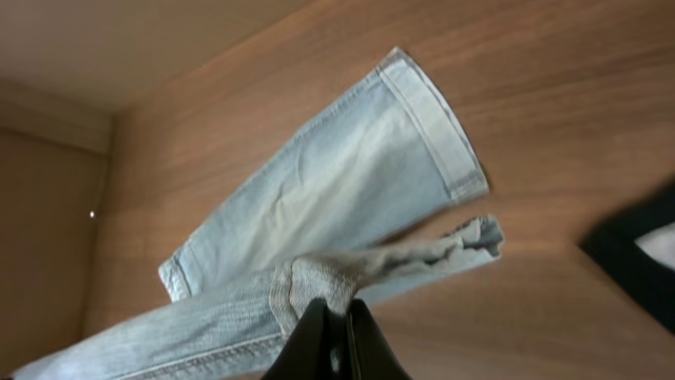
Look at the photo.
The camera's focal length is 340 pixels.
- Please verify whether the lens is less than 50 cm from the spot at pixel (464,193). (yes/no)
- Yes.
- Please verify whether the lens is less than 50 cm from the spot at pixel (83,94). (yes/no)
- No.
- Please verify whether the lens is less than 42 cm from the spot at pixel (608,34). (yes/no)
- Yes.
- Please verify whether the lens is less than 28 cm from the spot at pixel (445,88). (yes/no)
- No.
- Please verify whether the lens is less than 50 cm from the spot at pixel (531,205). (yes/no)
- Yes.
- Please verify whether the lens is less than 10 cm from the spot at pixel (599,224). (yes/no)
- No.
